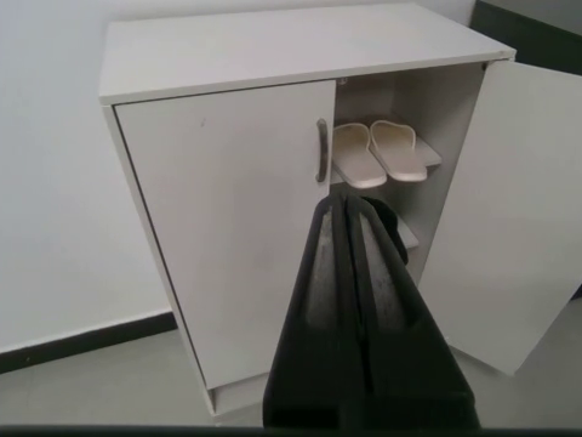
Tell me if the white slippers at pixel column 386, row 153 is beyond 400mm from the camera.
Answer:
Yes.
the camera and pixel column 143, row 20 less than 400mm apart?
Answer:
No.
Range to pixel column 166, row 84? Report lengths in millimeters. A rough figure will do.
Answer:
Approximately 395mm.
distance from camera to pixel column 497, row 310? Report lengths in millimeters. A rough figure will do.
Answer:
Approximately 728mm.
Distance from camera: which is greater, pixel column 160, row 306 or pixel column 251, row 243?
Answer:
Pixel column 160, row 306.
